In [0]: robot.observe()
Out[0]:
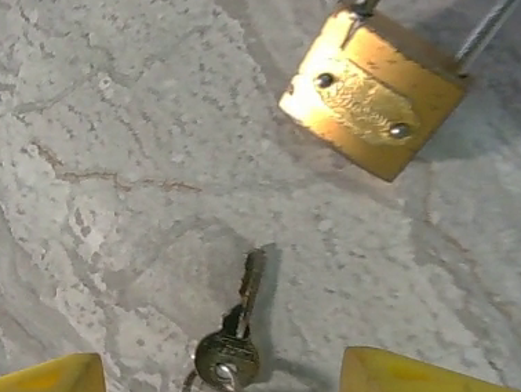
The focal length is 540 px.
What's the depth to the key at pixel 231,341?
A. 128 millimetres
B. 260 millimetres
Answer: A
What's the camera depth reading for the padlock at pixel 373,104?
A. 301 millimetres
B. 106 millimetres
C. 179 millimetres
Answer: B
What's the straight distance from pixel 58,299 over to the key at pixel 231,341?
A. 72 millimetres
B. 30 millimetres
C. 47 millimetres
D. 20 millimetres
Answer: C
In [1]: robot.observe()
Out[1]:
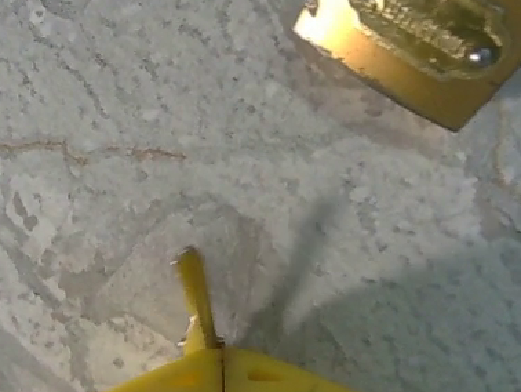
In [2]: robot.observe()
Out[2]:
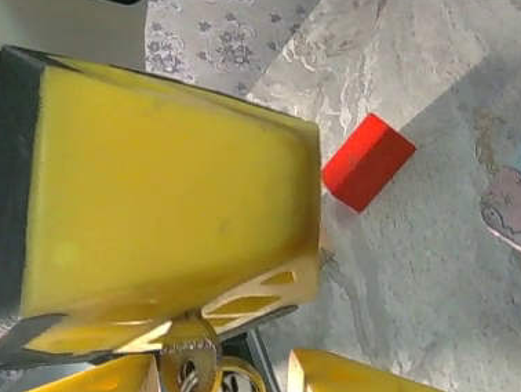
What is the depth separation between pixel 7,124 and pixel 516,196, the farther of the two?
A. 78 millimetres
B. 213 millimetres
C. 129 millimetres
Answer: C
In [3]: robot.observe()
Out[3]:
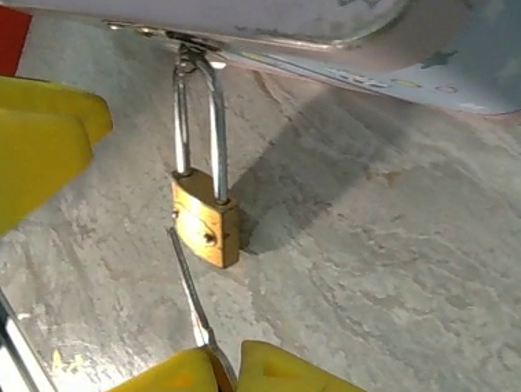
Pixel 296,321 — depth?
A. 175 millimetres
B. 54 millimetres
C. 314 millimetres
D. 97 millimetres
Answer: A
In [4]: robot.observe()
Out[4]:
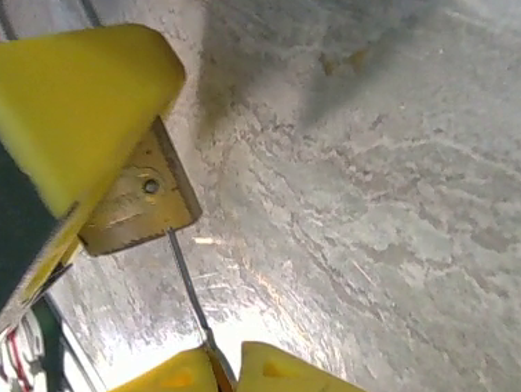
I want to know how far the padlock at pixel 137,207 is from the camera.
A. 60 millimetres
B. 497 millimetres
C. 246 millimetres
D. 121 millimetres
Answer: D
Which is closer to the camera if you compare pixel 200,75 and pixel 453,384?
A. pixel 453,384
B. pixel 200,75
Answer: A
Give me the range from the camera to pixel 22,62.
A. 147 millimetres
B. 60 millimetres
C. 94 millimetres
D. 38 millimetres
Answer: C
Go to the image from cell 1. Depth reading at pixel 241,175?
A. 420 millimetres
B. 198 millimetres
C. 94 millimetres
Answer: C
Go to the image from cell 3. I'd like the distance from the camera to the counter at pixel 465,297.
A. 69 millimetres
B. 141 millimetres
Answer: B
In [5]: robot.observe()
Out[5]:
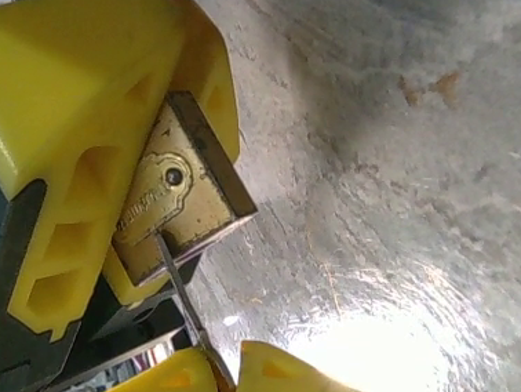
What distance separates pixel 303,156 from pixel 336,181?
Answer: 13 millimetres
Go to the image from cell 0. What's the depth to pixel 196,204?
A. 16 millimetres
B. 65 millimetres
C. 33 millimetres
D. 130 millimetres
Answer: D
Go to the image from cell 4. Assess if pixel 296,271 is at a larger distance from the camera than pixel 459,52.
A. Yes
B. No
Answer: A
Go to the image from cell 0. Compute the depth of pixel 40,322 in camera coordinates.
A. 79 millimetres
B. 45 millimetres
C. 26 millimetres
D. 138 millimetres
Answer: D
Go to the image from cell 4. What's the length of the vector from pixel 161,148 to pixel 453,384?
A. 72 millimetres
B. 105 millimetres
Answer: A
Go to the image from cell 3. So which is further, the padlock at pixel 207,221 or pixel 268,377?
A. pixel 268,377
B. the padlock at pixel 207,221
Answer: B
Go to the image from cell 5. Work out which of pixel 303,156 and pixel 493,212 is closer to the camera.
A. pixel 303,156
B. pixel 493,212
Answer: B
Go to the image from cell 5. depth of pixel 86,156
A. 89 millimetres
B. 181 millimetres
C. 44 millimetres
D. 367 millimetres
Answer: A
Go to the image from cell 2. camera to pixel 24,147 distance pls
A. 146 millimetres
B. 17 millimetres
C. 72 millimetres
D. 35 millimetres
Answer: C
